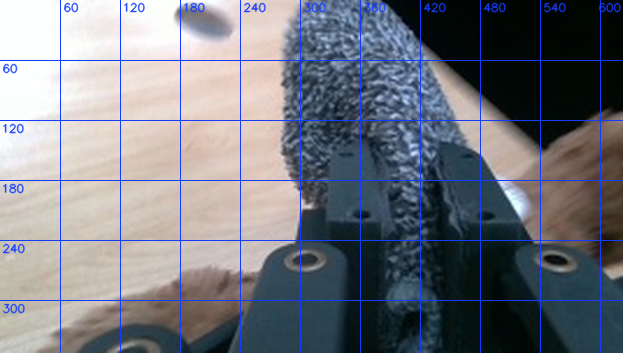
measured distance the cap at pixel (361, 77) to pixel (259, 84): 30.7 centimetres.
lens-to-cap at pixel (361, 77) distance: 12.0 centimetres.
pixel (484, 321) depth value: 8.4 centimetres.
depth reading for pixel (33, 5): 38.2 centimetres.
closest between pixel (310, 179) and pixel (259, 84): Pixel (310, 179).
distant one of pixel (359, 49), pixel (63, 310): Pixel (63, 310).
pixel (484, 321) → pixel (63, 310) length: 21.1 centimetres.
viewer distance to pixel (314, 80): 12.6 centimetres.
